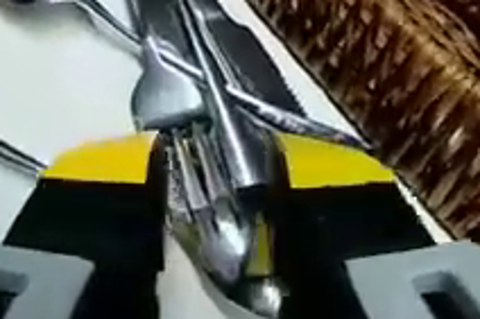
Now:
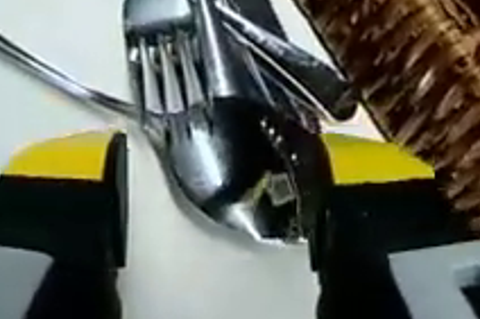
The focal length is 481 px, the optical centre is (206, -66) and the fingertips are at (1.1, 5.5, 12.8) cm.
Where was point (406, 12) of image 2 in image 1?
[427, 71]
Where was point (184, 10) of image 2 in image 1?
[196, 100]
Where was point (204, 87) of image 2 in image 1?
[227, 179]
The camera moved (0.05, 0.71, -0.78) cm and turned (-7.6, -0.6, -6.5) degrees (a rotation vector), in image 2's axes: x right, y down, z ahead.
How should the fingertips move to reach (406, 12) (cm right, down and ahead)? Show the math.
In image 1: (427, 71)
Lens distortion: too large to triangulate
Estimated depth ~ 14.5 cm
Right of the camera ~ 6.5 cm
Down from the camera ~ 2.5 cm
Offset = (right, down, depth) - fingertips = (6.5, 2.5, 14.5) - (1.1, 5.5, 12.8) = (5.4, -3.0, 1.7) cm
Between the fingers? no
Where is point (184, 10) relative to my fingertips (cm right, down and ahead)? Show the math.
In image 1: (196, 100)
Lens distortion: too large to triangulate
Estimated depth ~ 17.9 cm
Right of the camera = (x - centre x) * depth / focal length = (184 - 206) * 17.9 / 481 = -0.8 cm
Down from the camera = (y - centre y) * depth / focal length = (10 - (-66)) * 17.9 / 481 = 2.8 cm
Offset = (right, down, depth) - fingertips = (-0.8, 2.8, 17.9) - (1.1, 5.5, 12.8) = (-1.9, -2.7, 5.1) cm
Between the fingers? no
